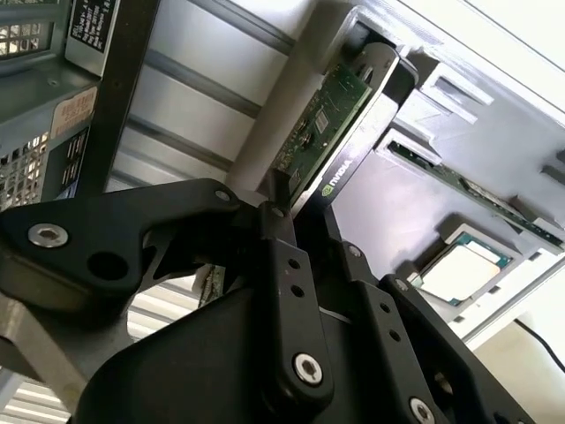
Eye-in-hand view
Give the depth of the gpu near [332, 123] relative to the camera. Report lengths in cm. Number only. 13.0
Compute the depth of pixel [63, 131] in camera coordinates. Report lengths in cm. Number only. 15.8
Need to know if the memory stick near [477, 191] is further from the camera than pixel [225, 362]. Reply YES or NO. YES
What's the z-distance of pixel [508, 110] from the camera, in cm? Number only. 19.5
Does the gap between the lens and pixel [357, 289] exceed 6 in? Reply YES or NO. NO
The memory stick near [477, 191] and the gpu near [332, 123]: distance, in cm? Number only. 12.3
